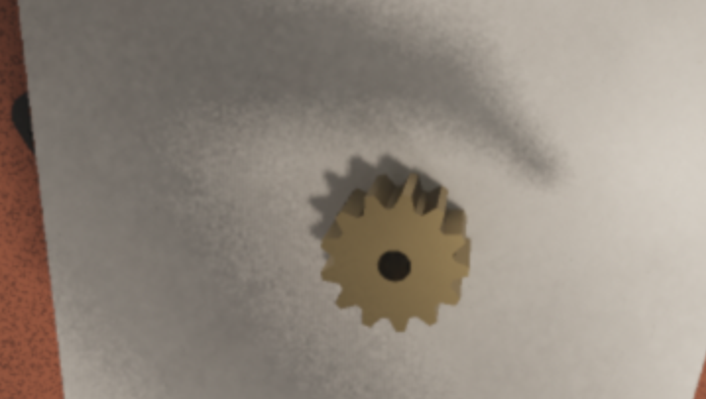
A string stretched from the gear at (392,272) to the box at (394,48) would measure 63 millimeters.
Of the box at (394,48) and the spot at pixel (93,388), the shallower in depth is the box at (394,48).
Of the spot at pixel (689,179) and the spot at pixel (164,223), the more remote from the camera is the spot at pixel (164,223).
From the spot at pixel (502,158) to the spot at pixel (93,388) it is 160 millimeters.
